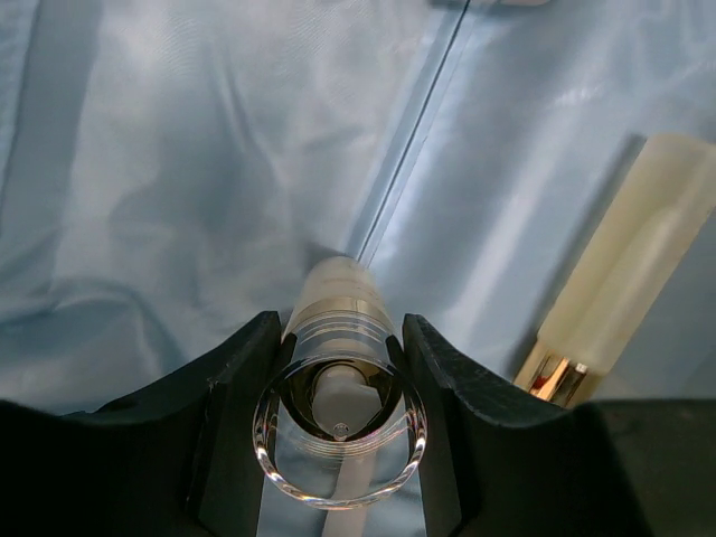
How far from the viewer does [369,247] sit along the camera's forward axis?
26.8cm

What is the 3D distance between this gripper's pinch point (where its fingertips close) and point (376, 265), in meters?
0.123

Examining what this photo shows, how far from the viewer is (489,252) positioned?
0.809 feet

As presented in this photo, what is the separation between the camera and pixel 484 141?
236mm

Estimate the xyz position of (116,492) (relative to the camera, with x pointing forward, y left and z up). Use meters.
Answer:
(0.055, 0.031, -0.028)

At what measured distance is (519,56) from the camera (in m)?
0.223

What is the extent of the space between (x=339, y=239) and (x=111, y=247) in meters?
0.145

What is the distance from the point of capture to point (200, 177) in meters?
0.260

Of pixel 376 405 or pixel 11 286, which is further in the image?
pixel 11 286

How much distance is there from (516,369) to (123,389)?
250mm

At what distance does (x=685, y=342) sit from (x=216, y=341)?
0.277 metres

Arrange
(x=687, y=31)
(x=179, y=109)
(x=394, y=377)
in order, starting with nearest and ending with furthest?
(x=394, y=377), (x=687, y=31), (x=179, y=109)

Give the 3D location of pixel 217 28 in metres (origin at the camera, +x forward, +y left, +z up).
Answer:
(0.242, 0.080, 0.137)

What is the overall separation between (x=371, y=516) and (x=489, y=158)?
26.3cm

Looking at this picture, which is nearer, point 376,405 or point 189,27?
point 376,405

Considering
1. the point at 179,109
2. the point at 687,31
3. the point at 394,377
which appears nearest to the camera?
the point at 394,377

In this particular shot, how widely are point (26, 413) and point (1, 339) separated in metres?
0.285

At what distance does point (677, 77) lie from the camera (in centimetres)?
21.7

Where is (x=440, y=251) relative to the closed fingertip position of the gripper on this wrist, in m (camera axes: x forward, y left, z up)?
(0.105, -0.052, 0.030)

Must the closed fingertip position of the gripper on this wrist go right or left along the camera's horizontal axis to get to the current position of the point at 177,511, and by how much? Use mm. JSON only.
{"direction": "left", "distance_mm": 23}

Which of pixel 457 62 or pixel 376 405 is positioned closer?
pixel 376 405

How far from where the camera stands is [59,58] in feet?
0.748

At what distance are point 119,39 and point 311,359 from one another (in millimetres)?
236

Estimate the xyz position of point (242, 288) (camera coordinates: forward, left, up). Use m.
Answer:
(0.272, 0.074, -0.008)

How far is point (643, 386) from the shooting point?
25.0cm

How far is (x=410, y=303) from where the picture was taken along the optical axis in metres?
0.268

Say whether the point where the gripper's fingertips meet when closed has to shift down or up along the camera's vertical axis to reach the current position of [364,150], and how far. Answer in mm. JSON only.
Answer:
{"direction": "up", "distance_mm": 87}
